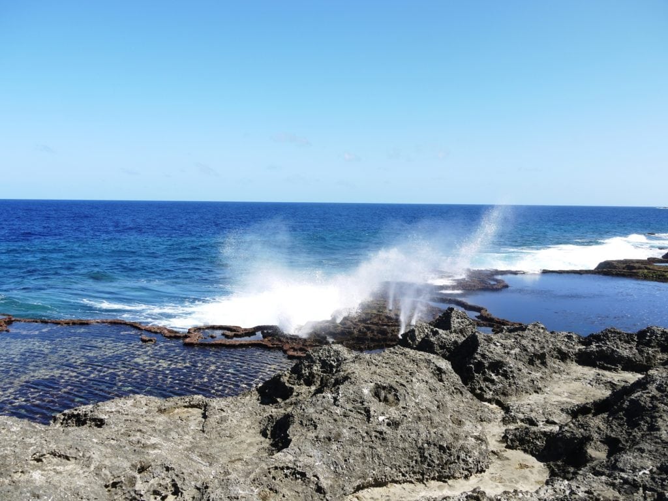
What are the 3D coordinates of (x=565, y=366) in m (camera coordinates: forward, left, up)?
(14.02, -6.97, -3.50)

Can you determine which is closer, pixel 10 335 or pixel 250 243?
pixel 10 335

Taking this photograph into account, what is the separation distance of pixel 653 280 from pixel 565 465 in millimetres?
38075

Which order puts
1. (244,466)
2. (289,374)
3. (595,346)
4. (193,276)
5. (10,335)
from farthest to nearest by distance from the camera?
(193,276) → (10,335) → (595,346) → (289,374) → (244,466)

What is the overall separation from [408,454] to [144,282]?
3139cm

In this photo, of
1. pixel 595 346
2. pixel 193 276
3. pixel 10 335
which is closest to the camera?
pixel 595 346

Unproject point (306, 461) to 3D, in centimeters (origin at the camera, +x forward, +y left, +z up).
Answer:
(737, 44, -334)

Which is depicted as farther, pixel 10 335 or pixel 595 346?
pixel 10 335

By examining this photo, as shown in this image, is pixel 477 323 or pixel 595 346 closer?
pixel 595 346

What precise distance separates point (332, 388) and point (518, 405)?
4.81 m

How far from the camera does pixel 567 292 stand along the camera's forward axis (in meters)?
34.0

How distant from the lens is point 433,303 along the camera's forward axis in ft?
97.7

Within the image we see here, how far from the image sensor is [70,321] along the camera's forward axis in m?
23.3

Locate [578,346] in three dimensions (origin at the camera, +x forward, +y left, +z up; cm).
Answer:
(1539, -806, -315)

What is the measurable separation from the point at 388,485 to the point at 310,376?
12.4 feet

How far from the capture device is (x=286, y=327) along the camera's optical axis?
23625mm

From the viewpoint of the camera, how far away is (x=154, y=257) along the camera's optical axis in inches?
1849

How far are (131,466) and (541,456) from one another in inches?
285

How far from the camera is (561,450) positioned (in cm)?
870

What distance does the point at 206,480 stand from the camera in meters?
6.78

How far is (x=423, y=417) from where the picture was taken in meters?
9.01

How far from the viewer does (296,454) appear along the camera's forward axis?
295 inches

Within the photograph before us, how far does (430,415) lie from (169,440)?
487 cm
